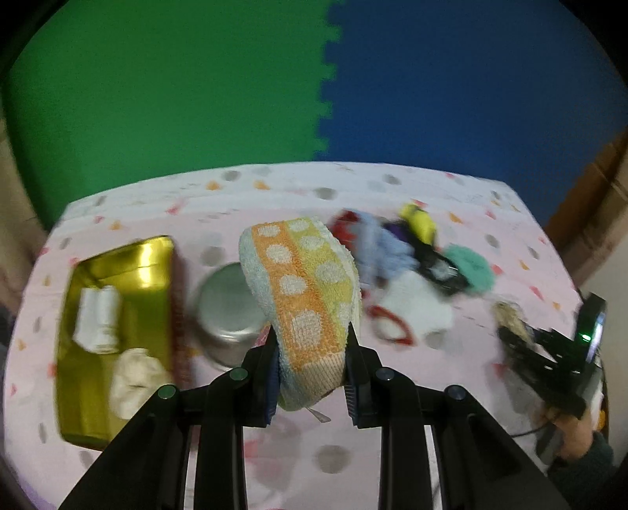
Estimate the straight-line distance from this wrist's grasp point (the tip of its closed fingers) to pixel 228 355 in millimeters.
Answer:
116

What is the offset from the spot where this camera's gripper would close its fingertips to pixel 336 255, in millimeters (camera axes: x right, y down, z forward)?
(14, -41, 9)

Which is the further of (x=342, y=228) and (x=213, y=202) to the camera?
(x=213, y=202)

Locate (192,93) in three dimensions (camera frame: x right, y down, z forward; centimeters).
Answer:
(-20.2, -28.9, 29.0)

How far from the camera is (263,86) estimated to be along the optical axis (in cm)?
31.1

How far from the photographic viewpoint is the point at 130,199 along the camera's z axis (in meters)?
0.352

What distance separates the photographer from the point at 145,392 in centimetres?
15.9

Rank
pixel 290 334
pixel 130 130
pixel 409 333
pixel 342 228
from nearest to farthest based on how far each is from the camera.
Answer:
1. pixel 290 334
2. pixel 409 333
3. pixel 342 228
4. pixel 130 130

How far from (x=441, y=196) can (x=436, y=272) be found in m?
0.230

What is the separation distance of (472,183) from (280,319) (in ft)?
1.852

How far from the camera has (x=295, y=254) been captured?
13.8 cm

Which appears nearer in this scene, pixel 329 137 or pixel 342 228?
pixel 342 228

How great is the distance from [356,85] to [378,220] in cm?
24.2

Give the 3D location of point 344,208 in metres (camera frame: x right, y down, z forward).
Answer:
(0.048, -0.088, 0.357)

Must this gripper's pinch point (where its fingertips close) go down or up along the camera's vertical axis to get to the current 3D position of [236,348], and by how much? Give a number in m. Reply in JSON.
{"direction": "down", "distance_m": 0.038}

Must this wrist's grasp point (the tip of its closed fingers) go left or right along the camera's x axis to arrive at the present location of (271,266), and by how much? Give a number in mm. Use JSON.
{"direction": "left", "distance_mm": 23}

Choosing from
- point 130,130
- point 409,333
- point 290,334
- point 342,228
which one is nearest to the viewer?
point 290,334

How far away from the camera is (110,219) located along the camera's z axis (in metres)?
0.323

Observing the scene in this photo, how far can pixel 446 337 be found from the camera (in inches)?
9.66

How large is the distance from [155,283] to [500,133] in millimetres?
741

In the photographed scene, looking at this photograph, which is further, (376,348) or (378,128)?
(378,128)

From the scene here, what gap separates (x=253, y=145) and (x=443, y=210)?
0.363 metres

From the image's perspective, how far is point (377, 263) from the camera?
0.251 metres

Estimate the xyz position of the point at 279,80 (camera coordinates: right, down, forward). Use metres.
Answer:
(-0.054, -0.303, 0.306)

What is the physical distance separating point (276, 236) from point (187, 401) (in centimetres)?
10.7

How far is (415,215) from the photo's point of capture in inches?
11.96

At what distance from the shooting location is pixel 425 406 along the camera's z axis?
6.3 centimetres
